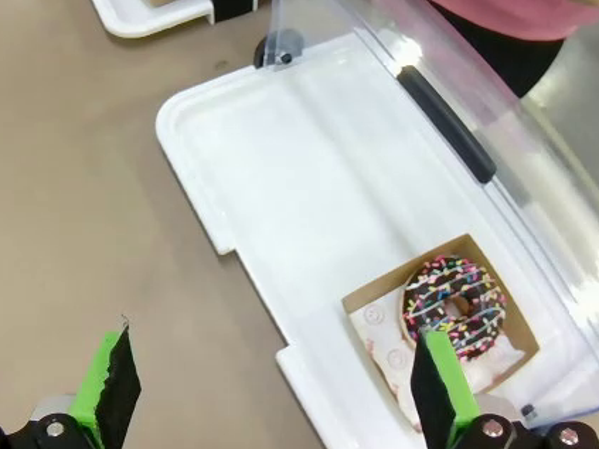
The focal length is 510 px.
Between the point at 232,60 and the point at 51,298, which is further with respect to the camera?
the point at 232,60

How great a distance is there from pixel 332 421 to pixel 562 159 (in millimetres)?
266

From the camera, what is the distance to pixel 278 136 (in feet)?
1.702

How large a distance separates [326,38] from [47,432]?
535 millimetres

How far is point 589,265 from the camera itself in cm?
29.5

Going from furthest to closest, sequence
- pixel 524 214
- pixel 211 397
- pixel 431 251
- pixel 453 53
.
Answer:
pixel 431 251
pixel 211 397
pixel 453 53
pixel 524 214

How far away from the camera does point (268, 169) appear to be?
501 mm

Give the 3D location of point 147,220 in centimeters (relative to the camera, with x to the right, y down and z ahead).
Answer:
(-14.3, -0.3, 47.3)

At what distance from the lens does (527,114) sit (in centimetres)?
35.7

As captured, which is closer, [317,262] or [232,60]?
[317,262]

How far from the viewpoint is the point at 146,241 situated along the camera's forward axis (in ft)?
1.520

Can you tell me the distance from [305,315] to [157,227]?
0.526ft

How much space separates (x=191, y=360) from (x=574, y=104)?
1.984 meters

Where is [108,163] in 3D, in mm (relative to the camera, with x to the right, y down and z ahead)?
(-194, -61, 494)

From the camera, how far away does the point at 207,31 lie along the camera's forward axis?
58.3 cm

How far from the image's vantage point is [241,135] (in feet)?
1.686

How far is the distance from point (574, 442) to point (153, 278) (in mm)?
407

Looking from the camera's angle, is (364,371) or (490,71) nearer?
(490,71)

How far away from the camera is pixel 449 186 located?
20.35 inches

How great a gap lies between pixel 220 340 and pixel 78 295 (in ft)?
0.449

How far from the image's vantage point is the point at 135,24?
546 millimetres

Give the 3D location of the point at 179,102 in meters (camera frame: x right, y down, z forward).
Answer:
(-0.122, -0.124, 0.501)

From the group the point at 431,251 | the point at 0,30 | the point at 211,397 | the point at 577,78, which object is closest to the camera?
the point at 211,397
